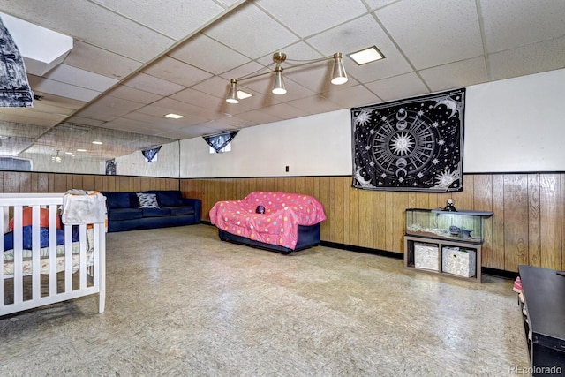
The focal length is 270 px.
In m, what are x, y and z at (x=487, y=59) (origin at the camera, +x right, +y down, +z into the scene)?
(2.03, -1.27, 2.71)

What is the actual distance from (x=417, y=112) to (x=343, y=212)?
185 cm

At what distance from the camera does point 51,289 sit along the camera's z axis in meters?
2.06

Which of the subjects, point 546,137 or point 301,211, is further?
point 301,211

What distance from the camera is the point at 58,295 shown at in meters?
2.09

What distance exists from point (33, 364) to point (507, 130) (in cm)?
471

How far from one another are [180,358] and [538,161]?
394cm

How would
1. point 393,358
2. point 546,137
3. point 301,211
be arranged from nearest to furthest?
1. point 393,358
2. point 546,137
3. point 301,211

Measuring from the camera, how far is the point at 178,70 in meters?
3.06

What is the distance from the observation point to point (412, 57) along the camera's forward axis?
2.71 meters

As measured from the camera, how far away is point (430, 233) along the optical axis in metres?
3.48

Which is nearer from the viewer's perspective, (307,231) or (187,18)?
(187,18)

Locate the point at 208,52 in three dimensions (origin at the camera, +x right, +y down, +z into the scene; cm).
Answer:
(-71, -132, 265)

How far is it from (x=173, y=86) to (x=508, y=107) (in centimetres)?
408

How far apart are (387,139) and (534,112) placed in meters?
1.59

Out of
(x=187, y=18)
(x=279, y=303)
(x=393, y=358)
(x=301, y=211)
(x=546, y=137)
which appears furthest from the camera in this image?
(x=301, y=211)

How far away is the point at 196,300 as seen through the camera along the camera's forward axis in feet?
8.08

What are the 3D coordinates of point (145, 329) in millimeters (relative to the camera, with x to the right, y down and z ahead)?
(-988, 1017, 1973)

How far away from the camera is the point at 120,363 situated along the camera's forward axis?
160cm

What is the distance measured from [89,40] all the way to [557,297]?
3907 millimetres

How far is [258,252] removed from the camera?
4.23 metres

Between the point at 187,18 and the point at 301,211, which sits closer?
the point at 187,18

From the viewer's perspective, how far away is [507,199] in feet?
10.5
